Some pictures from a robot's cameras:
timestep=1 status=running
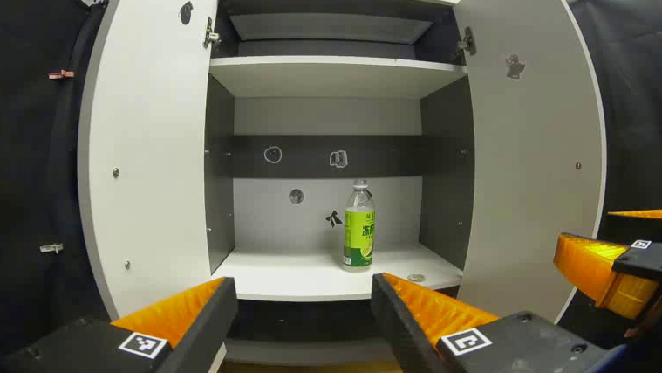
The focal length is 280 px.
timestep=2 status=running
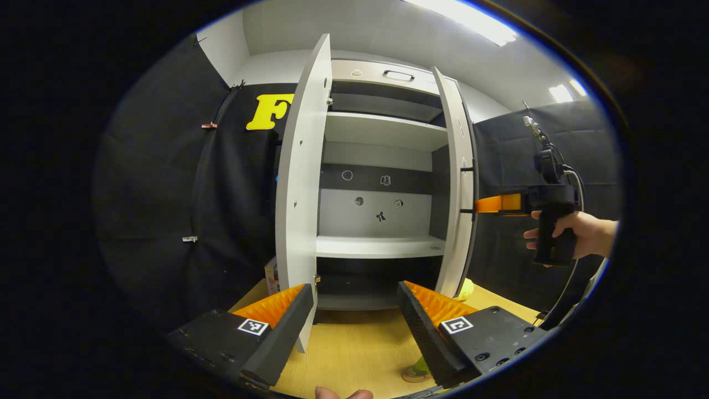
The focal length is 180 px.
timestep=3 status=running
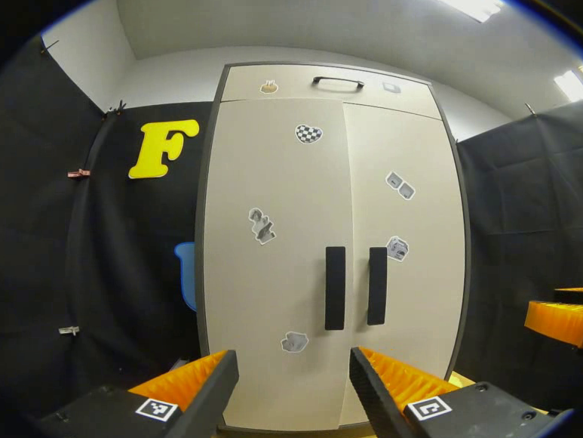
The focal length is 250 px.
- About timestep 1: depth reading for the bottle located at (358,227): 0.560m
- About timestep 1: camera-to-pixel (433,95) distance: 0.623m
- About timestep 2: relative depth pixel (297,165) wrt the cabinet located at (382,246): -0.304m
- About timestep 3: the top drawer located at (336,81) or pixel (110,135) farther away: Pixel (110,135)
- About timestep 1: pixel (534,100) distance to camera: 0.292m
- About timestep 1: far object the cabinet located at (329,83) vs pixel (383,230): Pixel (383,230)
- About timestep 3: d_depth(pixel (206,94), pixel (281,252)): 0.752m
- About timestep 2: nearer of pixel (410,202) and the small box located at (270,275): The small box located at (270,275)
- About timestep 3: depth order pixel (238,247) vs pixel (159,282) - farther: Pixel (159,282)
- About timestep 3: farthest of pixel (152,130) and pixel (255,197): Pixel (152,130)
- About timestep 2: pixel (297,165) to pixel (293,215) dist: 0.078m
